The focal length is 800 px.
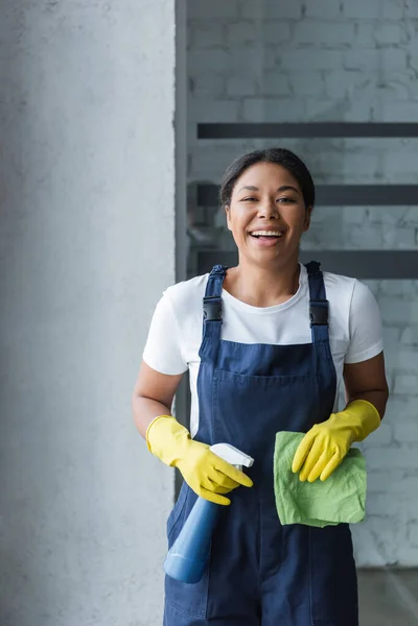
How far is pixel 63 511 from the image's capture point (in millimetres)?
2238

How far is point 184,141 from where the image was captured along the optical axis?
2.29m

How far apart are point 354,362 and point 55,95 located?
1.12 metres

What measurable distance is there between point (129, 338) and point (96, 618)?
0.81 meters

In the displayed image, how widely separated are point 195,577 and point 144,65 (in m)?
1.35

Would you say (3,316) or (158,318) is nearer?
(158,318)

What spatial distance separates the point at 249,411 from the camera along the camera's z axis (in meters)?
1.54

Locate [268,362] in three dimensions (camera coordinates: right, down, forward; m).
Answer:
(0.11, 0.10, 1.54)

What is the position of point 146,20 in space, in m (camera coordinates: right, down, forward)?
(-0.17, -0.79, 2.15)

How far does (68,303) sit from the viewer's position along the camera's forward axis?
2209 millimetres

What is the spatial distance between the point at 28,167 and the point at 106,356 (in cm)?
56

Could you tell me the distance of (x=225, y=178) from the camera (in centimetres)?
167

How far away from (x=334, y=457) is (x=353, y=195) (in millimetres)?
1047

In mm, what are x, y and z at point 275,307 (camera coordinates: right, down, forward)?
(134, -12, 1605)

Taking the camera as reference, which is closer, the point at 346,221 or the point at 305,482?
the point at 305,482

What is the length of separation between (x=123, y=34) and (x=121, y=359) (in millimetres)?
882

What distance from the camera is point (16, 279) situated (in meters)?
2.21

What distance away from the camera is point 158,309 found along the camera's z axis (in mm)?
1670

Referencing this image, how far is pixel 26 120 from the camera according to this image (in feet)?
7.13

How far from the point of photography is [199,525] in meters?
1.49
